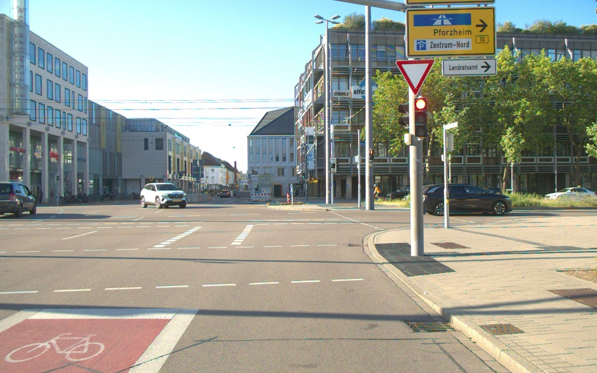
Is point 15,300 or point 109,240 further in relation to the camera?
point 109,240

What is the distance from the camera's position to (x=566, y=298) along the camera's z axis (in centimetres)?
663

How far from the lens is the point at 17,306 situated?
6.65 meters

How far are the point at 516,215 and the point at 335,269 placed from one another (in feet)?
60.2

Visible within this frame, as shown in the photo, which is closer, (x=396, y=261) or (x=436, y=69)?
(x=396, y=261)

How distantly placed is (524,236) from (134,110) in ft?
94.5

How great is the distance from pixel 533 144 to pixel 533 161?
19.8 feet

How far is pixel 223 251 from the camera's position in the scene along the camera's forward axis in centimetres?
1205

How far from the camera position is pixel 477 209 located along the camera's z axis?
2565 centimetres

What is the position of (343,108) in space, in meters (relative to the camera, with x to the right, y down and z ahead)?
(5.80, -9.59, 66.83)

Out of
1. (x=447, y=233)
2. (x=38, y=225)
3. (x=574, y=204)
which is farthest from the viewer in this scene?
(x=574, y=204)

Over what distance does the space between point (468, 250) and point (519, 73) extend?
56.6m

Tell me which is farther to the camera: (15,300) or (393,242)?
(393,242)

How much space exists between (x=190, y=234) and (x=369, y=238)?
226 inches

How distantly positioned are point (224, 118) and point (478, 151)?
45.1 m

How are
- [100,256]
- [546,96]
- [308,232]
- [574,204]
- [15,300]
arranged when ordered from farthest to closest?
[546,96]
[574,204]
[308,232]
[100,256]
[15,300]

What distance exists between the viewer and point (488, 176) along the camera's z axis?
74.1 m

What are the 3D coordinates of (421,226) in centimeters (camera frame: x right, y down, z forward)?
(457, 141, 1923)

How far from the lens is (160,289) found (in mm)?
7756

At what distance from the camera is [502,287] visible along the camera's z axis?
746 centimetres

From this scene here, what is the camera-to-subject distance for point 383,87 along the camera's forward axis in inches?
2384

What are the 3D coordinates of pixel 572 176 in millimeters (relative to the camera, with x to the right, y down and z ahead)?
(37342, -1365, 70341)

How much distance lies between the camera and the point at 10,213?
77.9 feet
